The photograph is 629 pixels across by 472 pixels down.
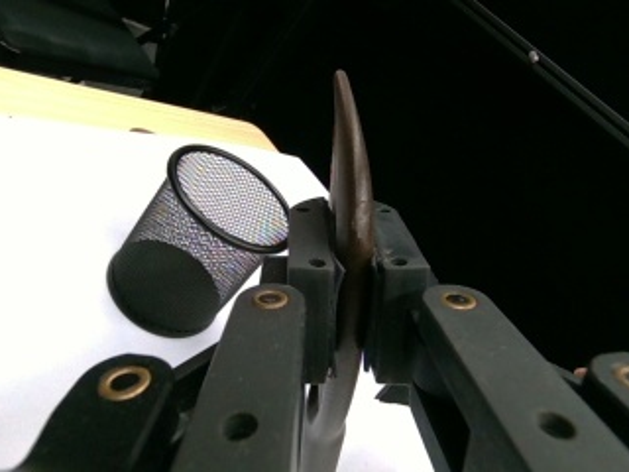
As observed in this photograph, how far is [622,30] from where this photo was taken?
91.9 cm

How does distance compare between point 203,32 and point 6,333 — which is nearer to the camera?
point 6,333

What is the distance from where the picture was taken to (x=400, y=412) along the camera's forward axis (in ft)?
1.28

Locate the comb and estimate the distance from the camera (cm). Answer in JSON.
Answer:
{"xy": [350, 207], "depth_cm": 9.1}

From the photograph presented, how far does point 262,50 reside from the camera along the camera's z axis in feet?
4.51

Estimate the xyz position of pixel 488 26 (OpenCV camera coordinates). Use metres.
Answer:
(0.431, -0.520, 1.055)

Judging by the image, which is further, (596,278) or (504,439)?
(596,278)

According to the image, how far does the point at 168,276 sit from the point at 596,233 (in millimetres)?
1036

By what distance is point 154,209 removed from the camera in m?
0.25

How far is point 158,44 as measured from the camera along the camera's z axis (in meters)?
1.17

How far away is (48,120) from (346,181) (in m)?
0.36

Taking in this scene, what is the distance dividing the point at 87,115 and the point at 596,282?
3.527ft

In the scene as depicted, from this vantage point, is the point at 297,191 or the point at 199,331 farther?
the point at 297,191

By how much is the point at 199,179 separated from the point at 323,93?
1158 millimetres

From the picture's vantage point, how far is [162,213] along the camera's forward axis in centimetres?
24.5

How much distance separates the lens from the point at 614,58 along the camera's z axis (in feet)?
3.06

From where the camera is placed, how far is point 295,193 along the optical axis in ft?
1.85

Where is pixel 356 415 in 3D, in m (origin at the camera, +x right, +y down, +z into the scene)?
(0.034, 0.147, 0.349)
